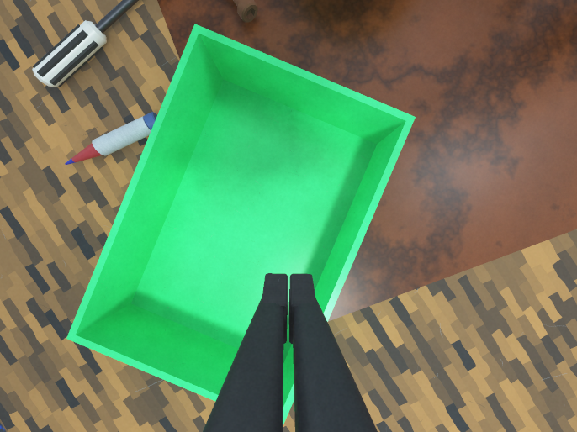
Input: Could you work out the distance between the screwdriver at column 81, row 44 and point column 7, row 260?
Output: As the crow flies, the screwdriver at column 81, row 44 to point column 7, row 260 is 22.4 centimeters.
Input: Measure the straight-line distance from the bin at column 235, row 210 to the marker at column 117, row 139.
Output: Straight-line distance, the bin at column 235, row 210 to the marker at column 117, row 139: 12.6 centimeters.
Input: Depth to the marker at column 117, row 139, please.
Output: The marker at column 117, row 139 is at a depth of 22.7 centimeters.
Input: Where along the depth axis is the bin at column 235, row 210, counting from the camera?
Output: Looking through the camera, the bin at column 235, row 210 is about 23.7 centimeters away.
